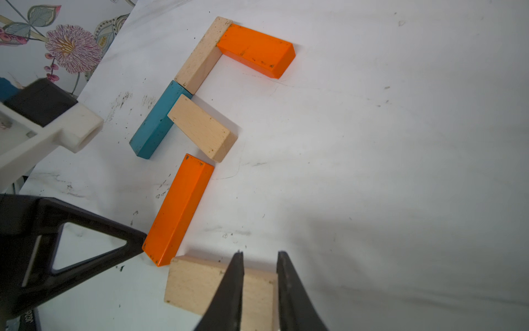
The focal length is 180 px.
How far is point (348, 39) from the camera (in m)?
0.154
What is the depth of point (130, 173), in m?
0.224
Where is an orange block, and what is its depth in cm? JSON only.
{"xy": [162, 243], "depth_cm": 15.5}
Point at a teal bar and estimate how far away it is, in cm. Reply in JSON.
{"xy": [155, 127], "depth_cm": 20.7}
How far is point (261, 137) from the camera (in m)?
0.161
